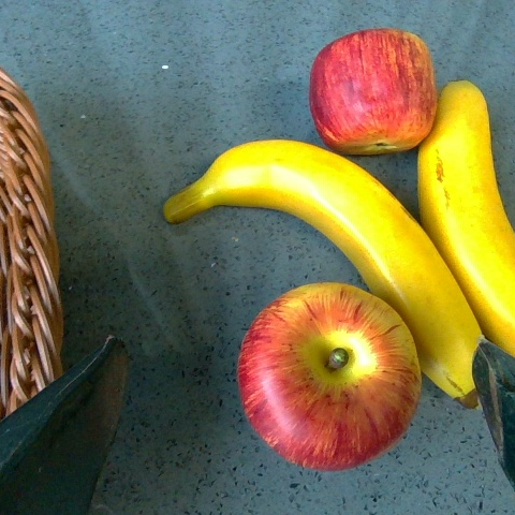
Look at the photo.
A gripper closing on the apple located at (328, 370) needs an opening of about 6.7 centimetres.
